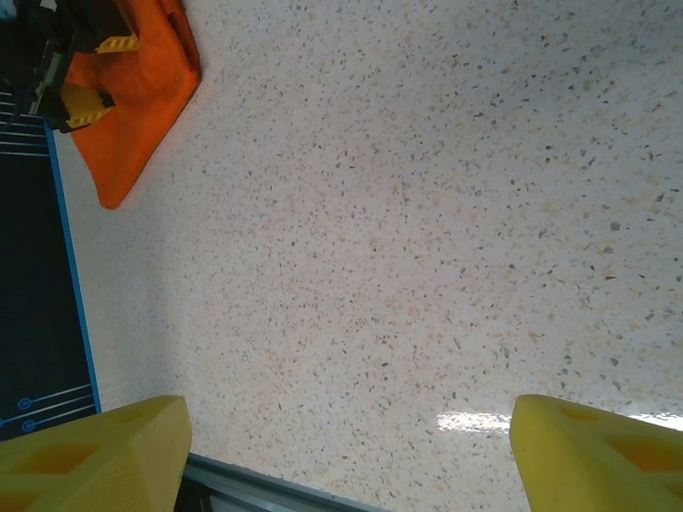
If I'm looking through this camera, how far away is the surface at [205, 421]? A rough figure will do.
43 centimeters
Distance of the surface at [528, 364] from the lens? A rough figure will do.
20 centimeters
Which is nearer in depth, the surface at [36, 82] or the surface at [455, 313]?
The surface at [455, 313]
